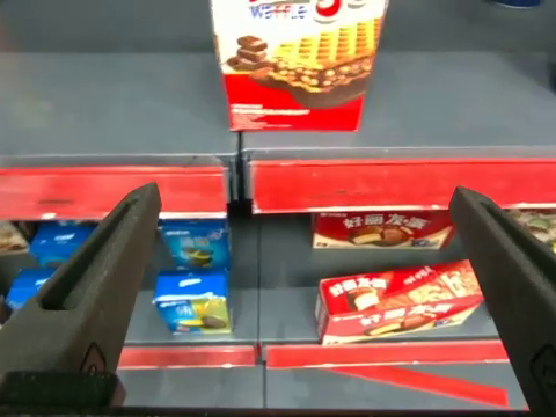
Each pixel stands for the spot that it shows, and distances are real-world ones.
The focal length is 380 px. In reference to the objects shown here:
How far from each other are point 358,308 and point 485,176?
256 millimetres

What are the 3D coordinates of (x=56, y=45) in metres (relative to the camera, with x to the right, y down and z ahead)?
(-0.209, -0.153, 0.358)

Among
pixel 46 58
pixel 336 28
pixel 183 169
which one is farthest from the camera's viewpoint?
pixel 46 58

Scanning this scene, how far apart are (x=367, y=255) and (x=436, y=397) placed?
35.9 cm

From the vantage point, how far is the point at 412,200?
269 millimetres

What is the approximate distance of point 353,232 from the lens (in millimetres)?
599

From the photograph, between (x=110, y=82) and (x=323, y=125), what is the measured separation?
7.47 inches

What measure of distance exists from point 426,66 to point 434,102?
0.047 m

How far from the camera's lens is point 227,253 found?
21.86 inches

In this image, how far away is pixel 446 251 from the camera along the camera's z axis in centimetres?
62.4

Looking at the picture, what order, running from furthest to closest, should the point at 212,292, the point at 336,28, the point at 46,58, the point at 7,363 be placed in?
the point at 212,292, the point at 46,58, the point at 336,28, the point at 7,363

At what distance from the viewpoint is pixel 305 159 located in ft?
0.826

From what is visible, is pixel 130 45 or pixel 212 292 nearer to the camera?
pixel 130 45

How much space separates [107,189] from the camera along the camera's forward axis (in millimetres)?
274

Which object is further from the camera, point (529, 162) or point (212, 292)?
point (212, 292)

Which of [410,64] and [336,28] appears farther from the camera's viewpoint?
[410,64]

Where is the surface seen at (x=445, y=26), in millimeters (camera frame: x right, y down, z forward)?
(153, -167, 344)

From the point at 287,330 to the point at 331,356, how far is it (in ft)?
0.236

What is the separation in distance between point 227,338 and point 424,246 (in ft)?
1.137

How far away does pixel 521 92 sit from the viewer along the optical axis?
281 millimetres

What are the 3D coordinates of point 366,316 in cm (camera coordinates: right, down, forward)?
(10.9, 13.4, 46.6)

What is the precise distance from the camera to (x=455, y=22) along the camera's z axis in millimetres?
348

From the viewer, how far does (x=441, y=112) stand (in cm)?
26.7
